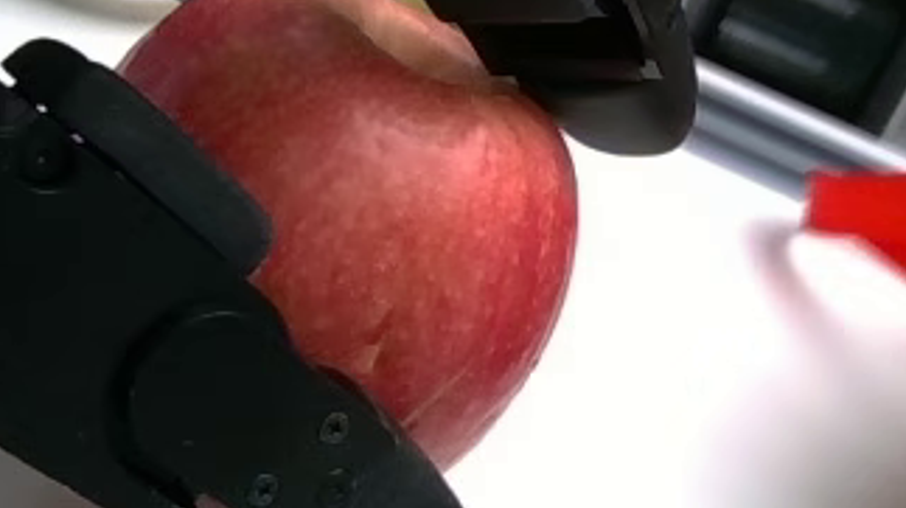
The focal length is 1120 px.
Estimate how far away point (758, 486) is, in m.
0.203
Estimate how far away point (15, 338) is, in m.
0.085
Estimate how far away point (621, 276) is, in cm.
26.1
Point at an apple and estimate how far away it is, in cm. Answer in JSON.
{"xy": [413, 186], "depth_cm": 12.6}
